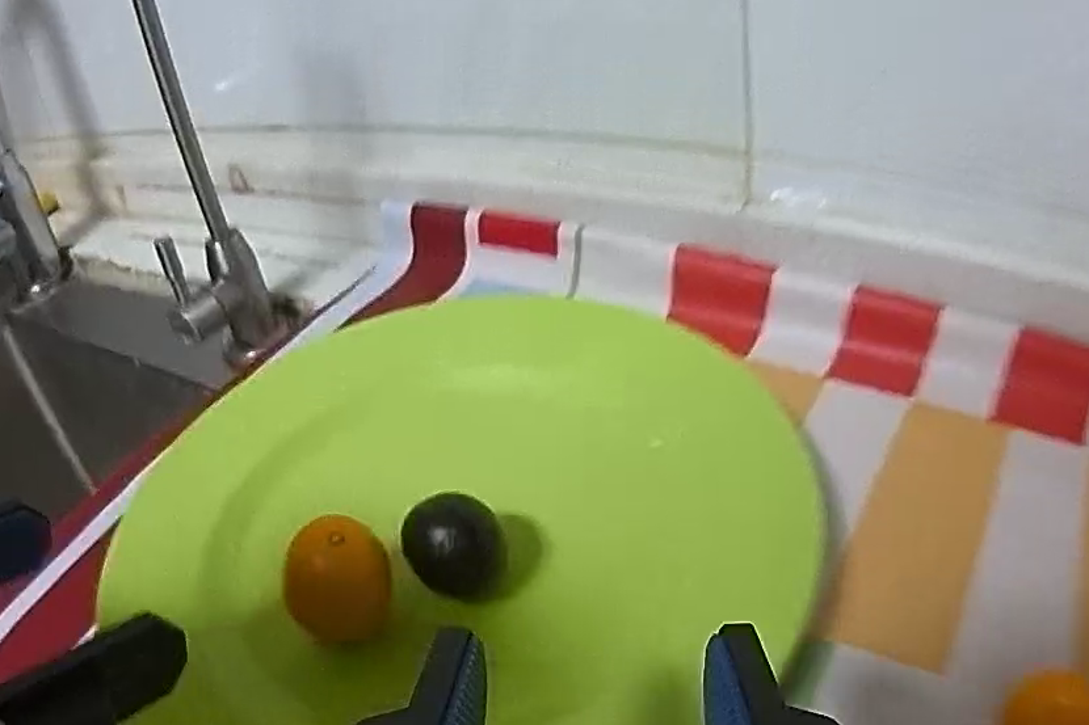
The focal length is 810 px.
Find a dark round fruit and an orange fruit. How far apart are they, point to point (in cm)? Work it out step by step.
Dark round fruit: pixel (454, 546), depth ≈ 20.9 cm
Orange fruit: pixel (337, 578), depth ≈ 19.8 cm
Offset in the image plane ≈ 3.0 cm
Depth offset = 20.9 − 19.8 = 1.1 cm
Distance = √(offset in the image plane² + depth offset²) = √(3.0² + 1.1²) = 3.2 cm
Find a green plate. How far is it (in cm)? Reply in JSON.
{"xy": [660, 422], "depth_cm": 26.1}
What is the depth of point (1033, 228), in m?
0.258
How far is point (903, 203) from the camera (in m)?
0.280
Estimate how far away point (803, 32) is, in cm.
25.7
